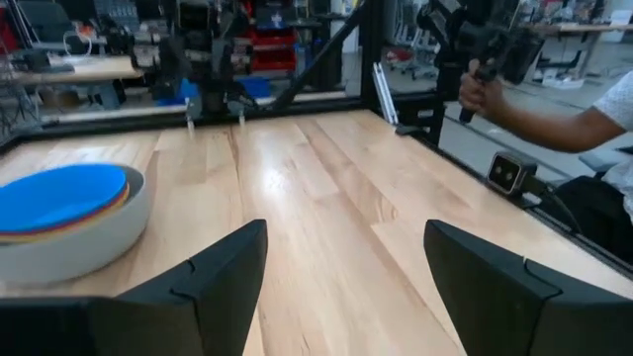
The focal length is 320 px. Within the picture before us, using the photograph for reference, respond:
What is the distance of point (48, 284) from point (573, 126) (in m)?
0.85

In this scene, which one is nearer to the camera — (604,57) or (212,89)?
(212,89)

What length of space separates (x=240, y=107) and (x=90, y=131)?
31.8 cm

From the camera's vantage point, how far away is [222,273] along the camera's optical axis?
70 millimetres

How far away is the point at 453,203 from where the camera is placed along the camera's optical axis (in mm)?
430

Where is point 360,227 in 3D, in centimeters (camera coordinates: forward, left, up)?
(38.2, -4.9, -5.5)

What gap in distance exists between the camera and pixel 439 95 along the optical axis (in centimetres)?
87.7

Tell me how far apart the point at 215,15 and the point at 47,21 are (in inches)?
151.01

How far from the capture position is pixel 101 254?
308 millimetres

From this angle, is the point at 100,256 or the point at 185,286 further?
the point at 100,256

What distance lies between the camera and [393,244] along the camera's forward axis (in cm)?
35.5

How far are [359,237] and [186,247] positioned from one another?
0.632 ft

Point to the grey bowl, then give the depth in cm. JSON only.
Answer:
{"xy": [80, 246], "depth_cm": 28.7}

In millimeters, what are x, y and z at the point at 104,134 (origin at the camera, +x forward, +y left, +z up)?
(671, 454, 98)

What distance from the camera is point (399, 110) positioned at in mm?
850

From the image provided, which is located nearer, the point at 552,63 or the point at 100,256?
the point at 100,256

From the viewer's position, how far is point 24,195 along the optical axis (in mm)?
338

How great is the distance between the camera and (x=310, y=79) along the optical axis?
2.492ft
